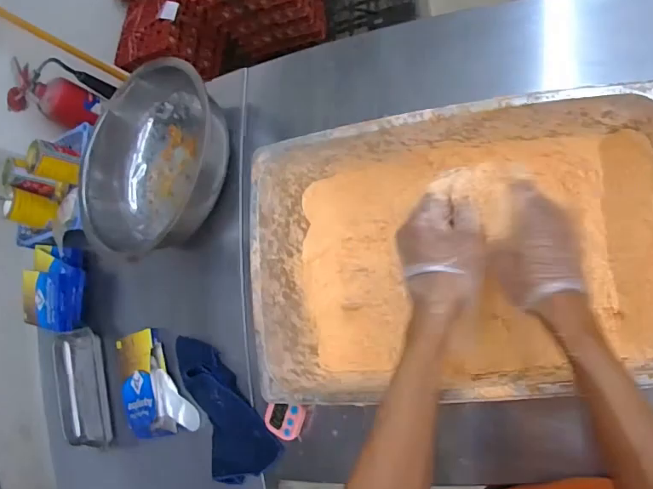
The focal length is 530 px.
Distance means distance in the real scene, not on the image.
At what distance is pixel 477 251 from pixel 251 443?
0.547 m

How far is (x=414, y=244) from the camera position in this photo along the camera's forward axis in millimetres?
480

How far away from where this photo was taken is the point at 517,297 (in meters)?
0.437

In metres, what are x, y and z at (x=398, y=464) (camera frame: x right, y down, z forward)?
(0.052, 0.183, 0.408)

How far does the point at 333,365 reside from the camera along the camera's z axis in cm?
74.6

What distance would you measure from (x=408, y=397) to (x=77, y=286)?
0.866 metres

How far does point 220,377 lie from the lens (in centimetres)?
86.5

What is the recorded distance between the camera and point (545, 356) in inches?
22.51

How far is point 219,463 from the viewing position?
83.0 centimetres

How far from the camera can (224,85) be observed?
0.945 m

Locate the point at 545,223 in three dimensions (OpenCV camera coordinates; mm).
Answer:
(200, -20, 450)

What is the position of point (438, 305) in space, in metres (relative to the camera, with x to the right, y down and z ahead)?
(0.096, 0.053, 0.444)

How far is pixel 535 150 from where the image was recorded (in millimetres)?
630

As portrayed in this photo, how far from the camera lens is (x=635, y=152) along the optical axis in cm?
58.1
